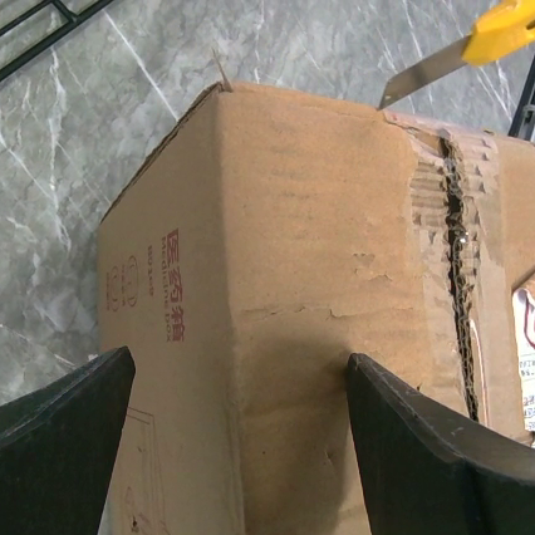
**Question:** If the bare blade were pushed directly away from the centre of the photo, which way would it move in the image, left or right?
A) left
B) right
**Answer:** B)

**Question:** If the bare blade slid sideways at a constant speed, which way, right or left, would get it out of the photo later?
A) right
B) left
**Answer:** B)

